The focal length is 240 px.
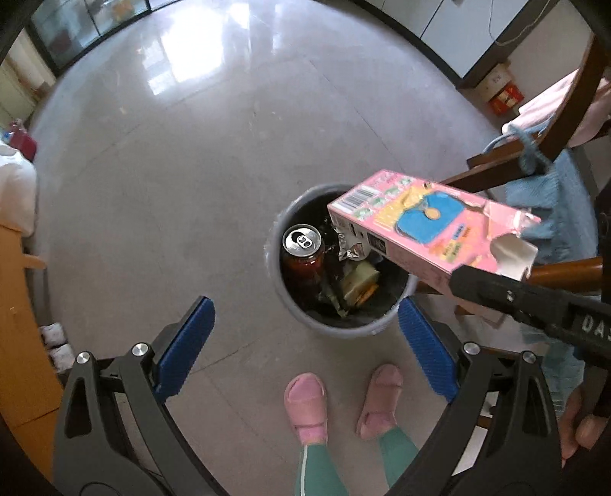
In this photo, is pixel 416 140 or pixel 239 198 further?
pixel 416 140

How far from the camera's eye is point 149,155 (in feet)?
1.837

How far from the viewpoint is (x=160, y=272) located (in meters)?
0.508

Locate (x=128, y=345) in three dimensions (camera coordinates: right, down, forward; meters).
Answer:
(-0.487, 0.277, 0.456)

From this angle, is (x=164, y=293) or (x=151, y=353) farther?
(x=164, y=293)

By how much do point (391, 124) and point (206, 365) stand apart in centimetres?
88.6

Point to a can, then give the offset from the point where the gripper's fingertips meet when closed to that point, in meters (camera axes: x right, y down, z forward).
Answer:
[303, 240], offset (-0.007, -0.038, 0.197)

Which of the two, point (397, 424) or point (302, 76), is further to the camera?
point (302, 76)

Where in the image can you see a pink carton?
[416, 229]

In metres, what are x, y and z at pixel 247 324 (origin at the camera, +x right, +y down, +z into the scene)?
(-0.141, 0.186, 0.513)

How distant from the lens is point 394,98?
2.343 feet

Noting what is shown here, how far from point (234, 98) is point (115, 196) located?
1.584ft

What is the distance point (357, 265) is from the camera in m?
0.393

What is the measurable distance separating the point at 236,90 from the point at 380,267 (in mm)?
692

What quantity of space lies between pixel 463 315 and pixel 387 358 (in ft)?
0.957

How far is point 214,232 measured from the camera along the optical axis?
1.783 feet

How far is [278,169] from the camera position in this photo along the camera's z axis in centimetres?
59.5

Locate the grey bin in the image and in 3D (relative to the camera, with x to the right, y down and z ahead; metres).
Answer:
(346,330), at (0.055, 0.127, 0.326)

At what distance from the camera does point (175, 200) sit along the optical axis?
0.546 metres

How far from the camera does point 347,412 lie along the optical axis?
0.496m
